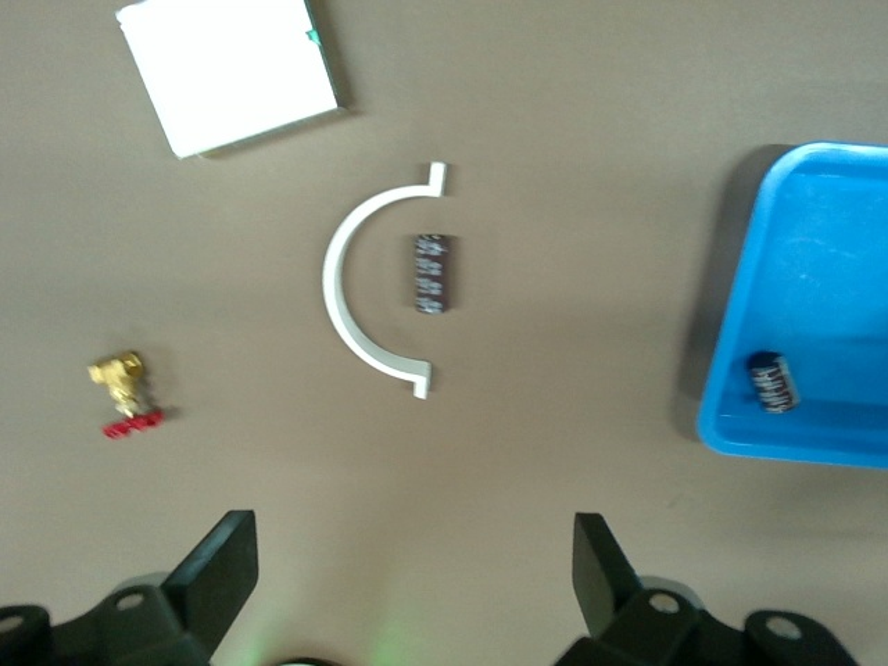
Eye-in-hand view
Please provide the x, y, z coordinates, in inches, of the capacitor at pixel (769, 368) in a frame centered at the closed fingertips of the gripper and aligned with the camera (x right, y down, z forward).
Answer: (10.9, -1.5, 11.0)
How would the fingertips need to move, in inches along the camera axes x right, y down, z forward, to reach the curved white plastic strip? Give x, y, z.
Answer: (-0.8, -1.3, 12.1)
